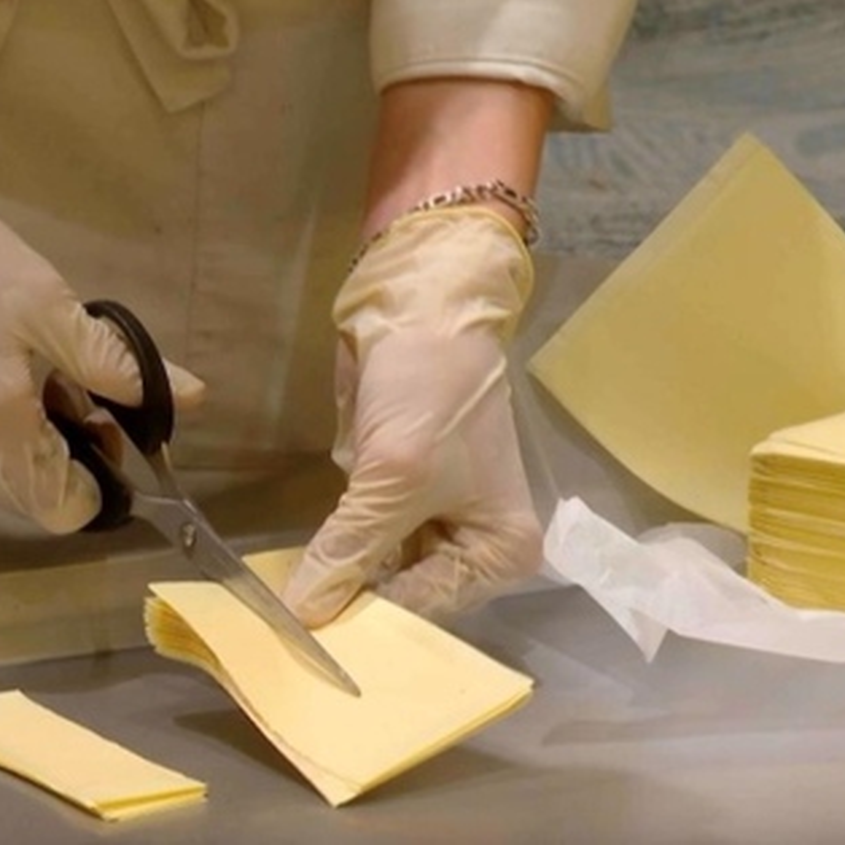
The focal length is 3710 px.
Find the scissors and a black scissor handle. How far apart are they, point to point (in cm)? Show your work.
Scissors: pixel (170, 493), depth: about 137.2 cm
Black scissor handle: pixel (130, 418), depth: about 139.5 cm
Offset across the image: about 3.2 cm
Depth offset = 139.5 - 137.2 = 2.3 cm
Total distance = sqrt(offset across the image^2 + depth offset^2) = sqrt(3.2^2 + 2.3^2) = 3.9 cm
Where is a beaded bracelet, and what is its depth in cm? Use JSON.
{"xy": [466, 200], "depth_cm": 144.9}
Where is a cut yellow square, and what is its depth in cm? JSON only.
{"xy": [316, 709], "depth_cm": 128.5}
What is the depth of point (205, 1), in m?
1.490
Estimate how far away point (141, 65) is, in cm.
149.5
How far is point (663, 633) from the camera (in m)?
1.382
